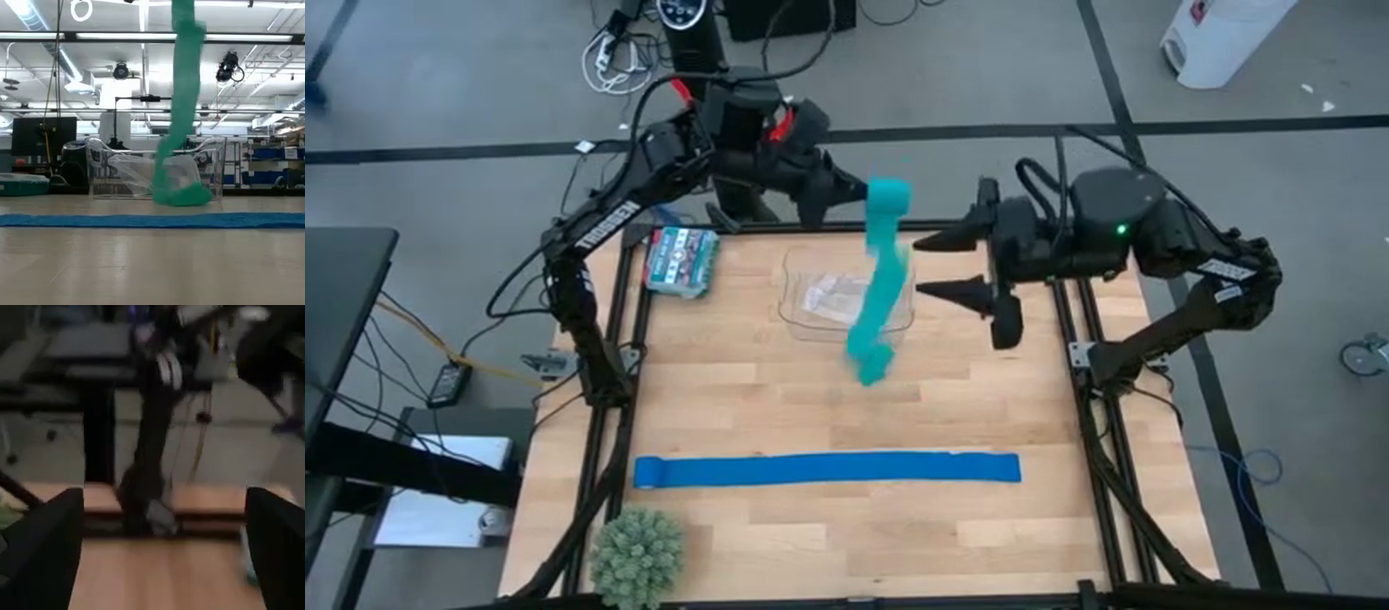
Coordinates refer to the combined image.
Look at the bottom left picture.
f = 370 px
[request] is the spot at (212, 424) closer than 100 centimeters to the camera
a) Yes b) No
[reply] b)
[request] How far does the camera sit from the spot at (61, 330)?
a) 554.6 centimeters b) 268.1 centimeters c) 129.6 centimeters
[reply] c)
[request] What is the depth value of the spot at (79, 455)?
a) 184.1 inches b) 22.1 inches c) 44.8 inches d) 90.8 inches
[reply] d)
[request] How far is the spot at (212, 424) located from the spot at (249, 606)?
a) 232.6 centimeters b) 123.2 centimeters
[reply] a)
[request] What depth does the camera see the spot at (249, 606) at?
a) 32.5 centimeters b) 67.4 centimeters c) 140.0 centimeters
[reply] b)
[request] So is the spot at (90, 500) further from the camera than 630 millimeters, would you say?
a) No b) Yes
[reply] b)
